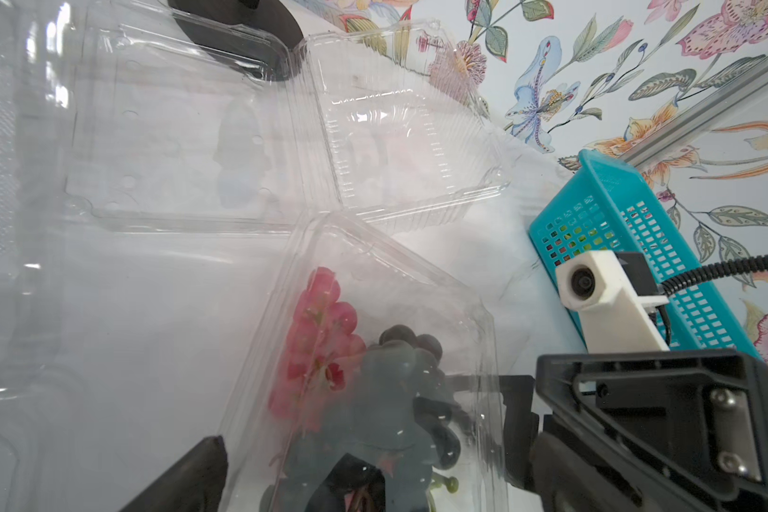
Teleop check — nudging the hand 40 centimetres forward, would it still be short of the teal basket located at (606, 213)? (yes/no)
No

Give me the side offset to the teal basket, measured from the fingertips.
23.7 centimetres to the right

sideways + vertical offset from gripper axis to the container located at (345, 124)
3.5 centimetres to the left and 7.1 centimetres up

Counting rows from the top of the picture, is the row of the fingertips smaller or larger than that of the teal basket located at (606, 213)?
Larger

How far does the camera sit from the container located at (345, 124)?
30.9 centimetres

